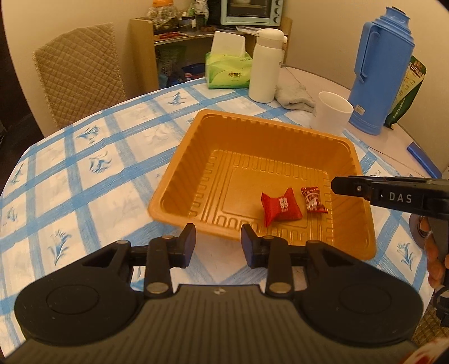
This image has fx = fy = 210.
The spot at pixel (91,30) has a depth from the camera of 0.668 metres.
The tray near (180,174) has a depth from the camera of 0.267 metres.
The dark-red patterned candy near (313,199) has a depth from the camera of 0.294 metres.
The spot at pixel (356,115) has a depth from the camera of 0.451 metres.
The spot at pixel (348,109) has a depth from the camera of 0.373 metres.
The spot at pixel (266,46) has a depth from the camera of 0.386 metres.
